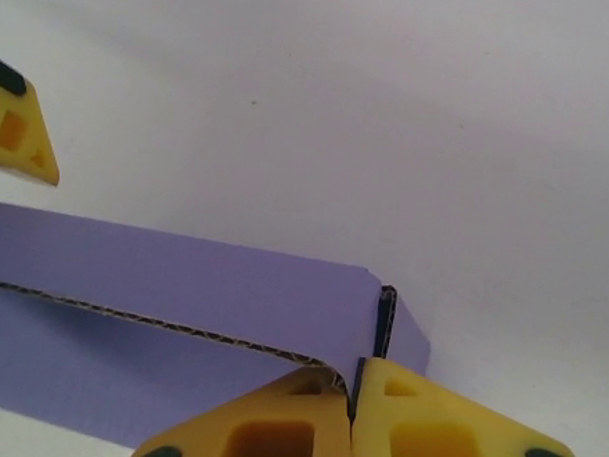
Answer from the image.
* **point (x=38, y=439) camera distance (cm):** 25.1
* **sensor-to-point (x=346, y=374) distance (cm):** 8.4
* **camera-to-point (x=377, y=262) distance (cm):** 21.9
